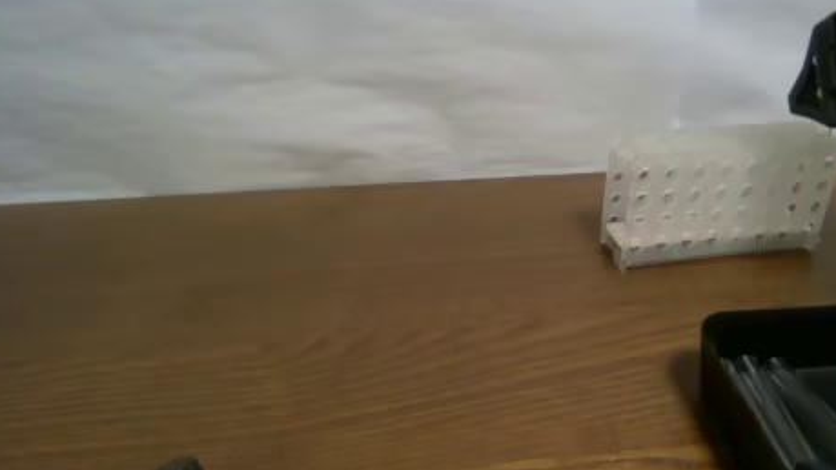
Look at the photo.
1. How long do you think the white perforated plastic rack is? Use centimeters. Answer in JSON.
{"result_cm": 18.8}
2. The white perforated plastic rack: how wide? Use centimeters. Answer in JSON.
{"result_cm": 10.3}
